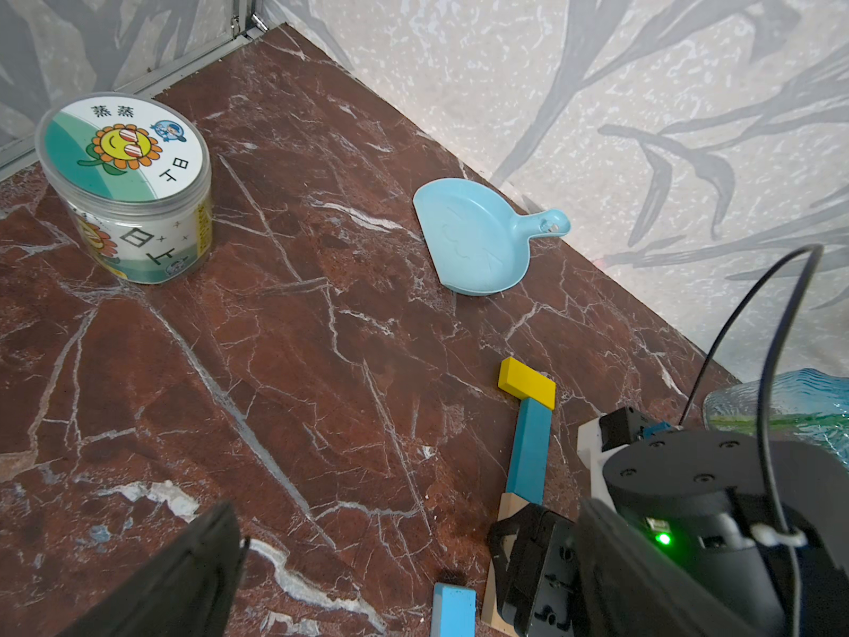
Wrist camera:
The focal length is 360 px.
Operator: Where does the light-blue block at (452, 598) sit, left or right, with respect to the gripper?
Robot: Right.
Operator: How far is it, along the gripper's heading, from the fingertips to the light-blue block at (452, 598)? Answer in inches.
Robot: 3.2in.
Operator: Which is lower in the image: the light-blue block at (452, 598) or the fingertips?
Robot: The light-blue block at (452, 598).
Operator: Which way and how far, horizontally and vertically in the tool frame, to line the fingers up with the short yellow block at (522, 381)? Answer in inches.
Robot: Right by 4.7in and down by 5.2in.
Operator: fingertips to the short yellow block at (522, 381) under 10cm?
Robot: No.
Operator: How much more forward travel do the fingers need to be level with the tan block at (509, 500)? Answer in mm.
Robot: 146mm.
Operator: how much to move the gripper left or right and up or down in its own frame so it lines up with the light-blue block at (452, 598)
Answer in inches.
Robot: Right by 1.3in and down by 7.7in.
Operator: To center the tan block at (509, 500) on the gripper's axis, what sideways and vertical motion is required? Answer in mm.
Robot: Right by 90mm and down by 184mm.
